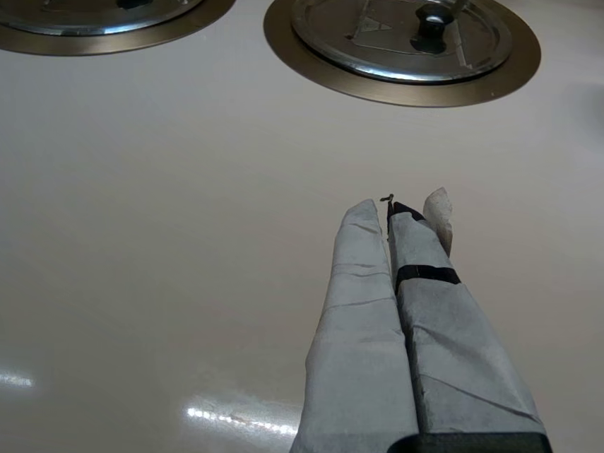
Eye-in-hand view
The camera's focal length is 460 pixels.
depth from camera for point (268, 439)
About 8.4 inches

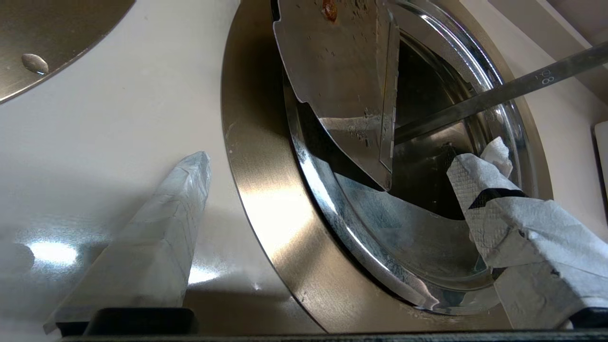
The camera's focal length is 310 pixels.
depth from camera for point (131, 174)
About 4.4 inches

